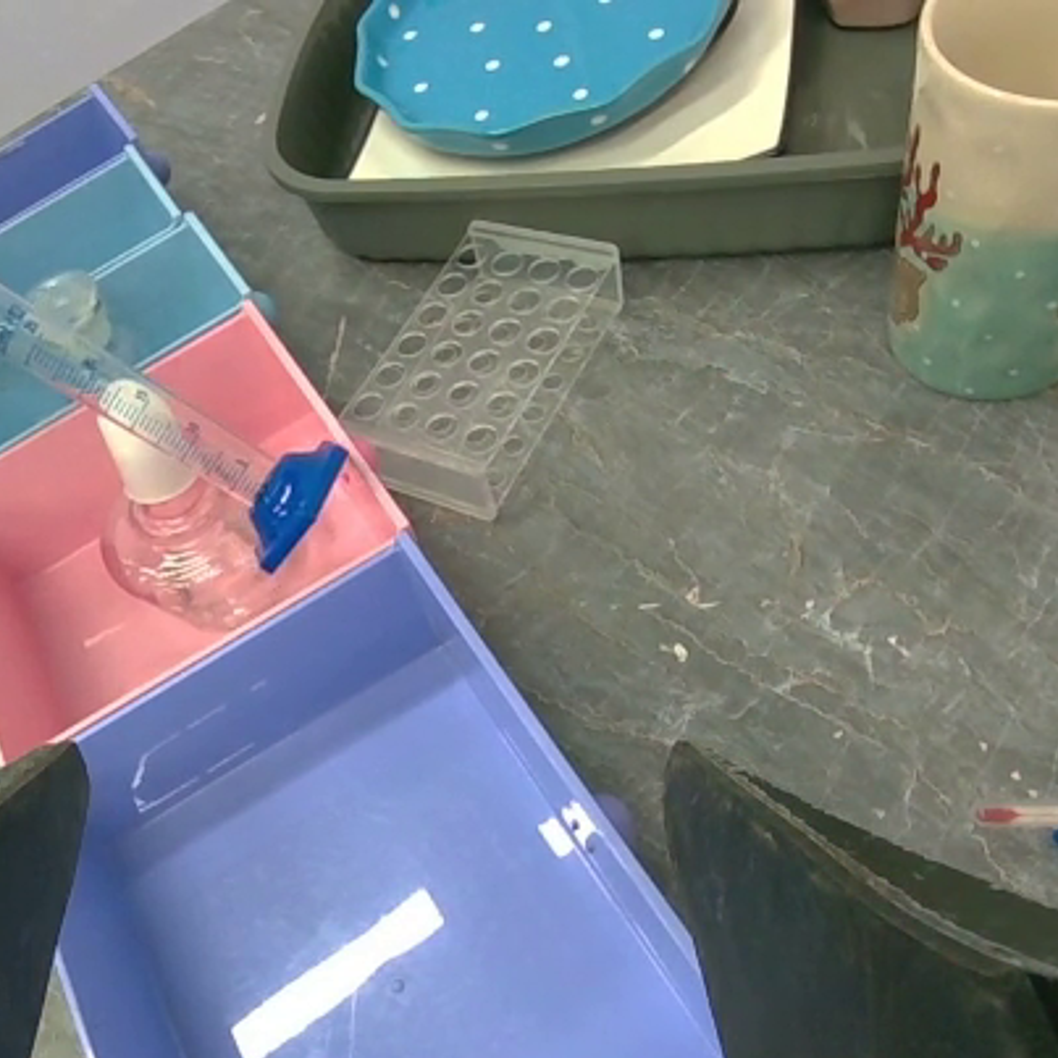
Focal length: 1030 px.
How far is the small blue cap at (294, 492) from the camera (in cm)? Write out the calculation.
True span: about 4.2 cm
Edge pixels: (260, 548), (326, 444)
Apparent span = sqrt((326 - 260)^2 + (548 - 444)^2) = 123 px
Depth = focal length * true span / apparent span = 1030 * 4.2 / 123 = 35.2 cm
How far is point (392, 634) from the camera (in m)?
0.394
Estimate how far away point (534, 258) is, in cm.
46.6
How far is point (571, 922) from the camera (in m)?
0.348
